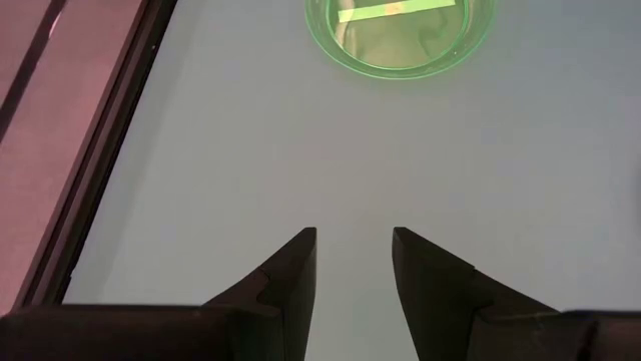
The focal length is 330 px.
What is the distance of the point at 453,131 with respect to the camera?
0.807ft

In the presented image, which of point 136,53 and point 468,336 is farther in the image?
point 136,53

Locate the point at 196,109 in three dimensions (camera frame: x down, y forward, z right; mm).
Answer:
(-62, 271, -106)

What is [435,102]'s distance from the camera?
253 millimetres

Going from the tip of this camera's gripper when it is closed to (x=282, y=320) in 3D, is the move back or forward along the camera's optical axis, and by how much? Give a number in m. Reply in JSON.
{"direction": "back", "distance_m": 0.053}

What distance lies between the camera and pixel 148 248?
0.810 ft

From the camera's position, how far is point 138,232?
0.25 meters

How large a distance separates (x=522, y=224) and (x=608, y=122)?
0.10m

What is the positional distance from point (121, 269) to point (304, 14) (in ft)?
0.84

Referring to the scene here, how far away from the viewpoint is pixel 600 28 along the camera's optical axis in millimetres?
254

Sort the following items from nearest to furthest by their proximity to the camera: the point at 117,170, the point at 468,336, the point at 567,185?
the point at 468,336
the point at 567,185
the point at 117,170

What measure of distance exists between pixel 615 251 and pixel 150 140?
354 mm

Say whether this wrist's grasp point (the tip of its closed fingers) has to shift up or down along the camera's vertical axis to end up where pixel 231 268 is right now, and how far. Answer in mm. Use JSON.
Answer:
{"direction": "down", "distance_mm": 43}

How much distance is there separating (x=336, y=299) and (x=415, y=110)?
153 mm

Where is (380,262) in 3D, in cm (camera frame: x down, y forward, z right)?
(5.5, 22.9, 4.0)

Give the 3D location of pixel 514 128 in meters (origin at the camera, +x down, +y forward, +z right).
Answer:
(-0.041, 0.242, 0.144)

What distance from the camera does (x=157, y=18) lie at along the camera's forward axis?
0.945 ft

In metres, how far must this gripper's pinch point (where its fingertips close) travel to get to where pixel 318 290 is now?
0.13

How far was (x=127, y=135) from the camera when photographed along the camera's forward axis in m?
0.27

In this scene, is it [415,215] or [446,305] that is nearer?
[446,305]

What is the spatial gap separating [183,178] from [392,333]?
0.634ft

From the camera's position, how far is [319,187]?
246mm

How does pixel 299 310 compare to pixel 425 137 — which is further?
pixel 425 137

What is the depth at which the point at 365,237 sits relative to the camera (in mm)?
234

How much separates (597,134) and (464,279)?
245 millimetres

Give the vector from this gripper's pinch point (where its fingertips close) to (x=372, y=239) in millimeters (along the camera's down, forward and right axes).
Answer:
(21, 124, 25)

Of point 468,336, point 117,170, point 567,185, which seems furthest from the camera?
point 117,170
